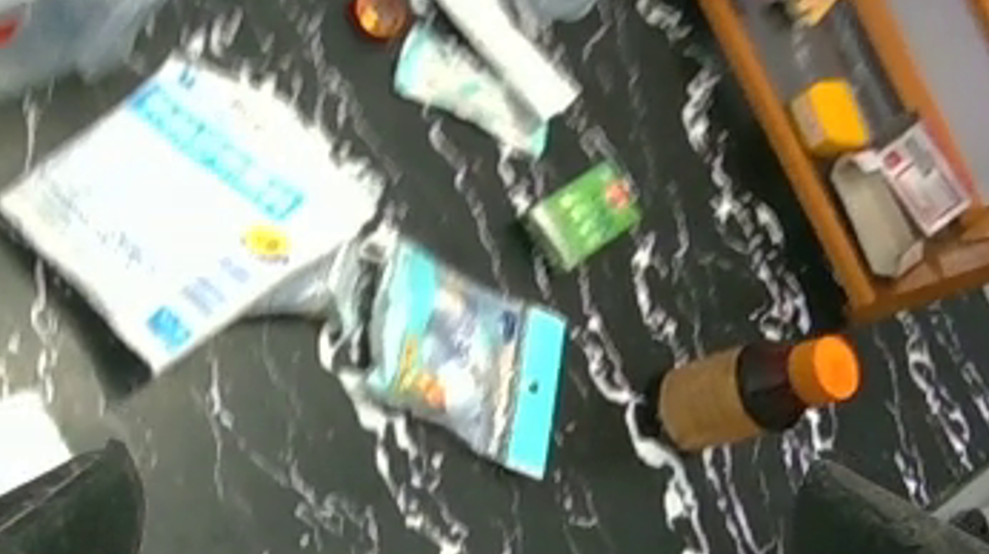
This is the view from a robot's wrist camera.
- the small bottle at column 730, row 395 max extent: 10 centimeters
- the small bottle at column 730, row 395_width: 4 centimeters
